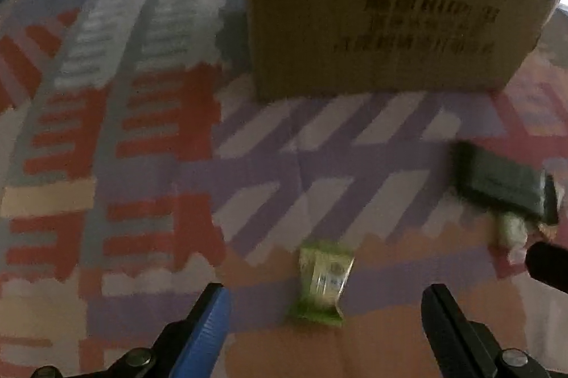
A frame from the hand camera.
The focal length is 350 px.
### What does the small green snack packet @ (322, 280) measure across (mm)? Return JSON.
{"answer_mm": 25}

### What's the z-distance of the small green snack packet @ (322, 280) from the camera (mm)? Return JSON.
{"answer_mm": 183}

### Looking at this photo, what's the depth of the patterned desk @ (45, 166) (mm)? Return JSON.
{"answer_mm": 205}

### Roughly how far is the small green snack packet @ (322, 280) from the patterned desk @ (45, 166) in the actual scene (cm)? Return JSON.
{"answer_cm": 22.6}

